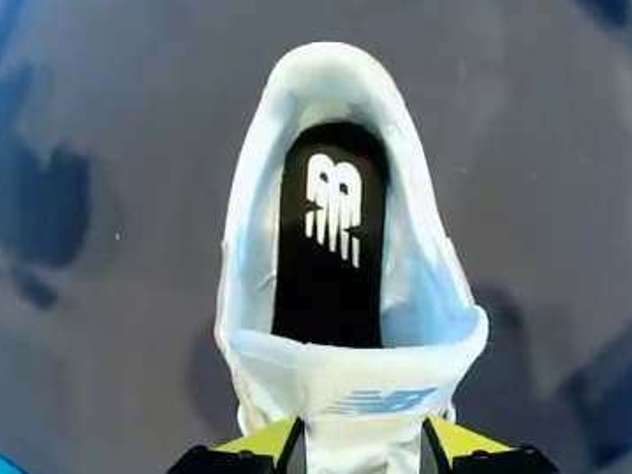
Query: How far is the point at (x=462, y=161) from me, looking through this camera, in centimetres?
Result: about 23.6 cm
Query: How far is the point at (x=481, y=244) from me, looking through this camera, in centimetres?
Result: about 22.5 cm
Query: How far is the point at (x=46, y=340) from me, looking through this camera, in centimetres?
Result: about 24.5 cm
